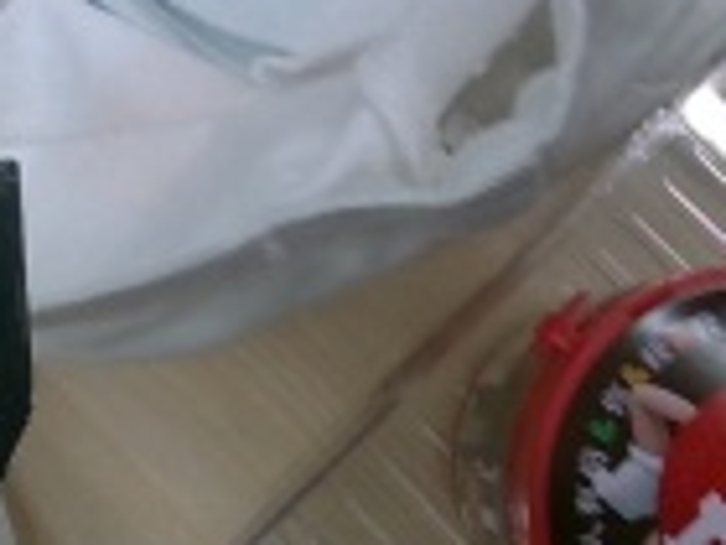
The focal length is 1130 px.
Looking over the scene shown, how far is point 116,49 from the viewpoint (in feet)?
0.711

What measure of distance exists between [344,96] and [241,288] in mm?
33

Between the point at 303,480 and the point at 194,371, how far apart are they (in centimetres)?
3.1

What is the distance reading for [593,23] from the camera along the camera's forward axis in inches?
5.28

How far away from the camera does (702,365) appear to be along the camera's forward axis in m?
0.154

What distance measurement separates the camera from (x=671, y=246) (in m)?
0.238

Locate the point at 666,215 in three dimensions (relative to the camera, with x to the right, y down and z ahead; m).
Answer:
(0.063, -0.012, 0.238)

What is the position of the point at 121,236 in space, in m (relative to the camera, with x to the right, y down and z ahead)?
(-0.042, -0.006, 0.191)

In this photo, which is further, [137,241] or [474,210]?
[137,241]

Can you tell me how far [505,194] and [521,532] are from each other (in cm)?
5.5

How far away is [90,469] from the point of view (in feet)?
0.745

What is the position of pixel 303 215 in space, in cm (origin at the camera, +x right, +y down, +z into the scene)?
(-0.7, -0.6, 12.0)

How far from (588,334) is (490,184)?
0.044m

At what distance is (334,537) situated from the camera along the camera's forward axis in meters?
0.229

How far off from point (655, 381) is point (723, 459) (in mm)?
13

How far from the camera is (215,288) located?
0.145 meters

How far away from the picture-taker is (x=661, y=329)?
15.5 centimetres

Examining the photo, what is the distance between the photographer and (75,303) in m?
0.127

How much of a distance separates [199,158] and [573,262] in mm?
86
